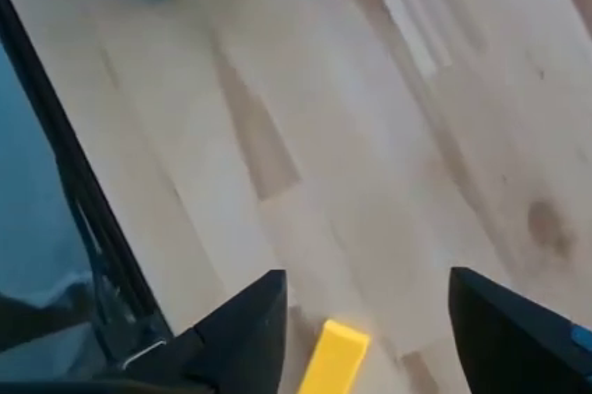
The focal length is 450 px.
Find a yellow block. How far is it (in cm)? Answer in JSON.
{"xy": [341, 347], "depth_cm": 27.7}
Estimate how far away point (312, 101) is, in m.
0.282
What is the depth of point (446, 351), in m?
0.278
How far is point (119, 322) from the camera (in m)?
0.296
